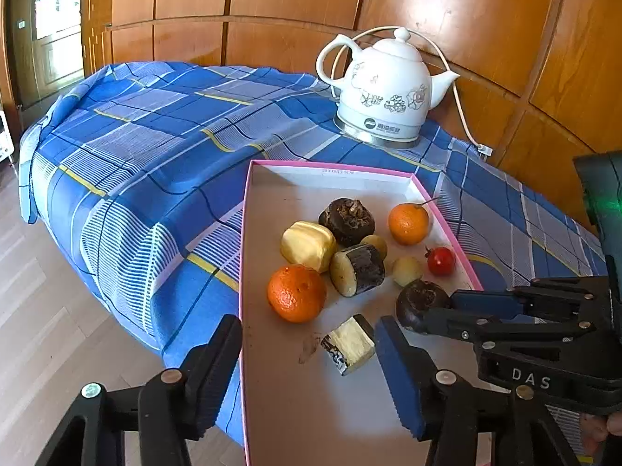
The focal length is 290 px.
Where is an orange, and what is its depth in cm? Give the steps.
Location: (295, 291)
Endpoints: (268, 284), (324, 302)
Apparent size = sqrt((324 - 268)**2 + (302 - 284)**2) = 59 px
True size ~ 3.8 cm
Depth = focal length * true size / apparent size = 290 * 3.8 / 59 = 18.7 cm
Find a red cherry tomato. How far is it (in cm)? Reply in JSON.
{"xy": [442, 262], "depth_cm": 23.3}
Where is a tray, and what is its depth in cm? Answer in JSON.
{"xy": [328, 448], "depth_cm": 13.7}
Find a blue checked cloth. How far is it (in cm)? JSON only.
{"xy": [135, 165], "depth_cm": 29.9}
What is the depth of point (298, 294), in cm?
17.3
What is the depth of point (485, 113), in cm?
46.1
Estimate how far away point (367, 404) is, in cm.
16.0
